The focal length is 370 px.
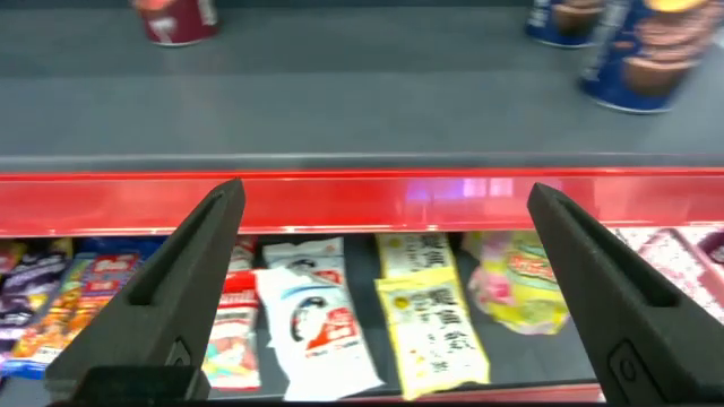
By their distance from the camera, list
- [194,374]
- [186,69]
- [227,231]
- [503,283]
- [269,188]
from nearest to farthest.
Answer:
[194,374] → [227,231] → [269,188] → [186,69] → [503,283]

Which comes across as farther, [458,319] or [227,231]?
[458,319]

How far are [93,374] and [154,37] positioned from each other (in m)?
0.349

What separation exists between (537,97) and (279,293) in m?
0.389

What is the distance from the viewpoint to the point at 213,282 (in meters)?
0.100

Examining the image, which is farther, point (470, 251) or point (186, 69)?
point (470, 251)

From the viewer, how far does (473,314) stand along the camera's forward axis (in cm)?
56.3

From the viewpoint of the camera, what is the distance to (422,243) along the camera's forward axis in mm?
621

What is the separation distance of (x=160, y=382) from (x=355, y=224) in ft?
0.539

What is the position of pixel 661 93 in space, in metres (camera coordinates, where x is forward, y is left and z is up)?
(0.247, -0.199, 0.077)

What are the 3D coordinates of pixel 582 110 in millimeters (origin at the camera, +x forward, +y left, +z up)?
(258, -153, 69)

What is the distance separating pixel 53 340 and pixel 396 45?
573mm

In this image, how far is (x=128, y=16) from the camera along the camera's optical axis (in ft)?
1.255

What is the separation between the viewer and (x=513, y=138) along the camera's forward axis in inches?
9.08

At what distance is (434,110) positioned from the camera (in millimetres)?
254

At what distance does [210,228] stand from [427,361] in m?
0.456

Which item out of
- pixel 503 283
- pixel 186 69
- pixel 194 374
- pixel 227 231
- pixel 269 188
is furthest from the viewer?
pixel 503 283

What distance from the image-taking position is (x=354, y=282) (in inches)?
23.35

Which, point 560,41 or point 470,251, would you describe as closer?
point 560,41

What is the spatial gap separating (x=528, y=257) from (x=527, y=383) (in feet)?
0.569

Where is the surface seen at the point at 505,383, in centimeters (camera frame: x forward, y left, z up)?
(49.6, -19.2, -23.2)

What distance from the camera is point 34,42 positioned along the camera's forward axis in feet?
1.108

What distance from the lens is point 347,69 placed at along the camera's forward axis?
0.985 feet
